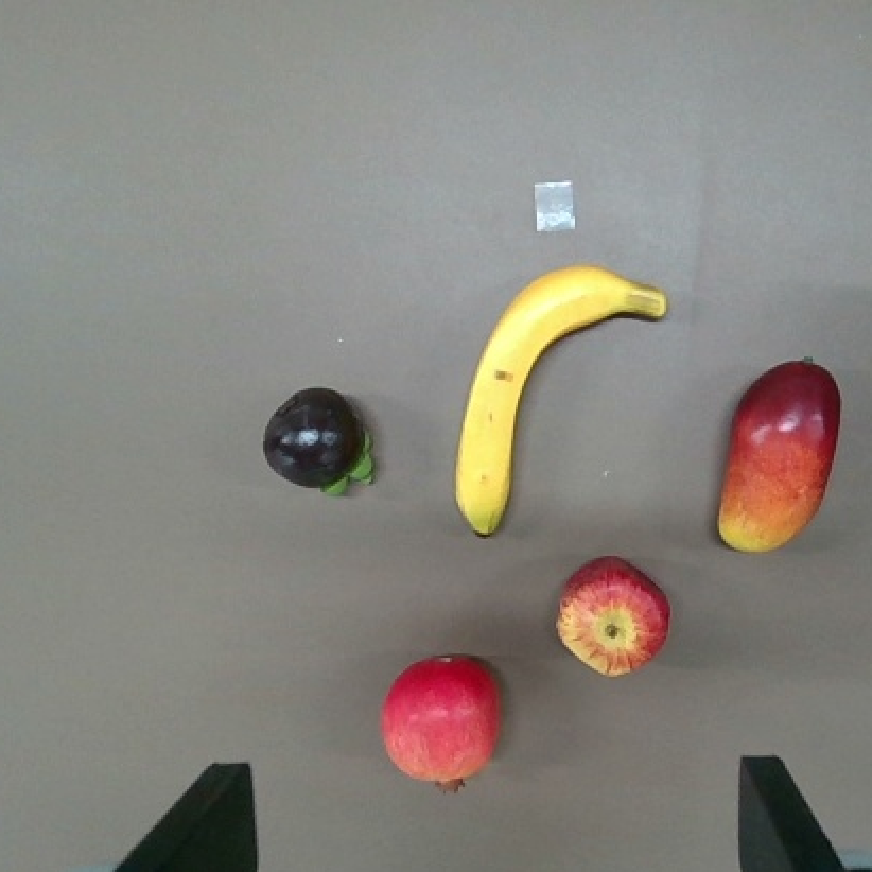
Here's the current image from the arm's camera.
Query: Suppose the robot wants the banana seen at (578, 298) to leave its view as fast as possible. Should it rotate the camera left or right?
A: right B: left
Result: B
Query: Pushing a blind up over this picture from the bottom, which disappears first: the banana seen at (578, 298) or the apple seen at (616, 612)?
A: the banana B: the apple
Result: B
